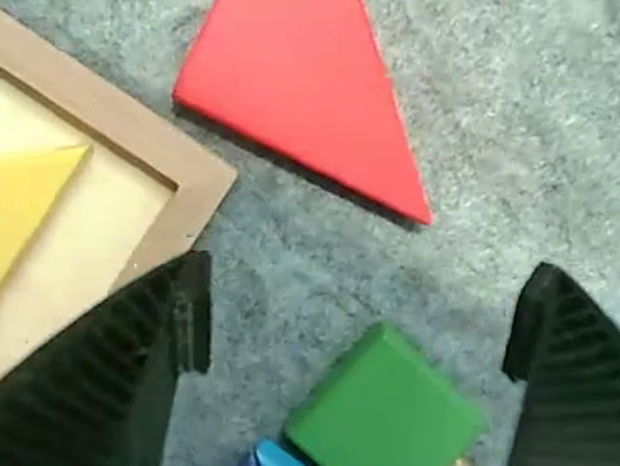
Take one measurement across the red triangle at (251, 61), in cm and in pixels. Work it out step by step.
Actual span ≈ 4.6 cm
Endpoints: (174, 87), (368, 24)
Span in pixels = √((368 − 174)² + (87 − 24)²) = 204 px
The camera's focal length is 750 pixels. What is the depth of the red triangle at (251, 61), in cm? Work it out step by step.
Depth = focal length × actual span / span in pixels = 750 × 4.6 / 204 = 16.9 cm
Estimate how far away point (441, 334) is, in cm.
18.7
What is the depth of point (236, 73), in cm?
16.9
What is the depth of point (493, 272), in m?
0.186
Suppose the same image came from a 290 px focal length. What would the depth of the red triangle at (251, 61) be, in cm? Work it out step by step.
Depth = focal length × actual span / span in pixels = 290 × 4.6 / 204 = 6.5 cm
